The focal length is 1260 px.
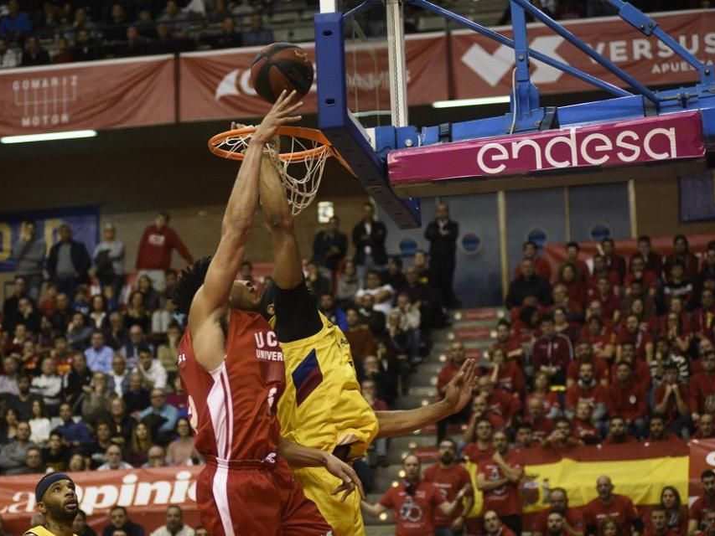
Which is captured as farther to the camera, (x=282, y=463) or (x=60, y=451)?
(x=60, y=451)

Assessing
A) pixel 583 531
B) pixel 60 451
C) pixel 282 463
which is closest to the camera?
pixel 282 463

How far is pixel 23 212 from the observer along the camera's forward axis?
23315mm

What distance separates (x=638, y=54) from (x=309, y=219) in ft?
23.6

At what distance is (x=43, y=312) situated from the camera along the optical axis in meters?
19.3

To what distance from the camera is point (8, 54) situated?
20.5 metres

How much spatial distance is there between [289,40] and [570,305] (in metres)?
6.62

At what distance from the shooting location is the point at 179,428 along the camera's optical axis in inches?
590

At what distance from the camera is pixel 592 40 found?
1780 centimetres

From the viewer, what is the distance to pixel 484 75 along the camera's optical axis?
1805 centimetres

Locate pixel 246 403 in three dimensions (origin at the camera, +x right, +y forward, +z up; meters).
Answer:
(-0.46, 5.24, -0.56)

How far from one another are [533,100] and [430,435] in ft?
31.3

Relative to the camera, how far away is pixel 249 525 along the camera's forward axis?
204 inches

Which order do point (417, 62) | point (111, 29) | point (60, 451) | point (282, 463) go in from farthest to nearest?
point (111, 29) → point (417, 62) → point (60, 451) → point (282, 463)

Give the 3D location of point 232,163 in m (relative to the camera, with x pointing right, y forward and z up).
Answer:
(-2.27, 22.99, 1.90)

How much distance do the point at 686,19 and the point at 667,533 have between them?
26.2ft

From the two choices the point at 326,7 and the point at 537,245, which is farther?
the point at 537,245

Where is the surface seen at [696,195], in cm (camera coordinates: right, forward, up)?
(570, 2122, 122)

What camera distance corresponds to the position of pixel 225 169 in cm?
2292

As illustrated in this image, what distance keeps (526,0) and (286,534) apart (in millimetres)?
3847

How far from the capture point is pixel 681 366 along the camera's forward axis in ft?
48.0

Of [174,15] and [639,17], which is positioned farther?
[174,15]

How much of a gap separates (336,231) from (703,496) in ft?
26.1
